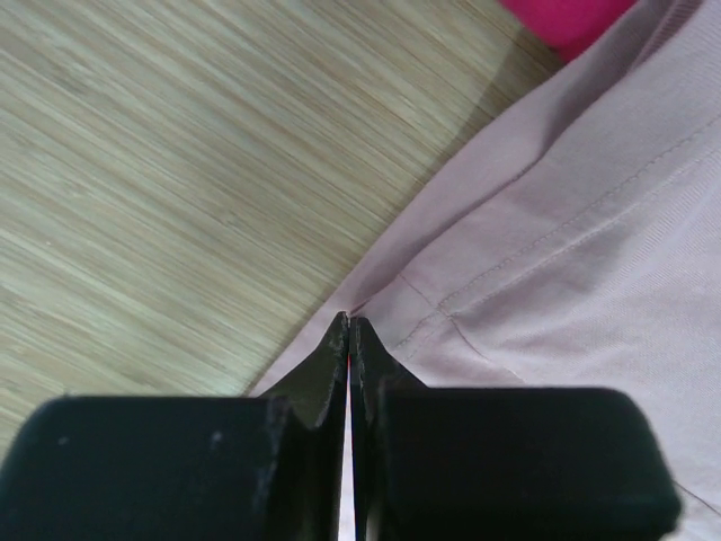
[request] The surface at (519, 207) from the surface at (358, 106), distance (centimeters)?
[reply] Approximately 5.8 centimeters.
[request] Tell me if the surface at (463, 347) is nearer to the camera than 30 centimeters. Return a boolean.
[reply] True
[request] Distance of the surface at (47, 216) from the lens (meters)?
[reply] Approximately 0.154 meters.
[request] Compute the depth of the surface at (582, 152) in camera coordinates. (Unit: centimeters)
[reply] Approximately 12.6 centimeters.
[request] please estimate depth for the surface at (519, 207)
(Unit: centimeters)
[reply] Approximately 13.7 centimeters.
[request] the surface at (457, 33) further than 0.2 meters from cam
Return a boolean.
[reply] False
